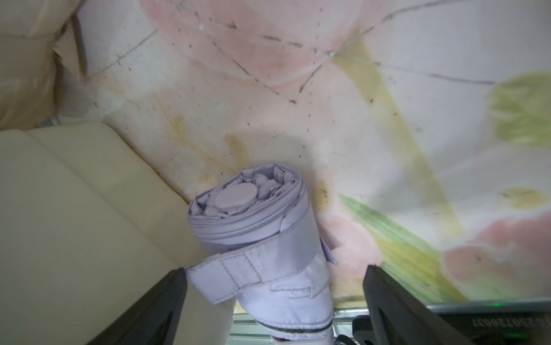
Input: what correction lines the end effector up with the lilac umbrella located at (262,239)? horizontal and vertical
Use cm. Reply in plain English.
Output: 0.6 cm left and 1.7 cm up to line up with the lilac umbrella located at (262,239).
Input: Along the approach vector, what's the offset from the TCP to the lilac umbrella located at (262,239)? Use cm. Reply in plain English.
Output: About 0.7 cm.
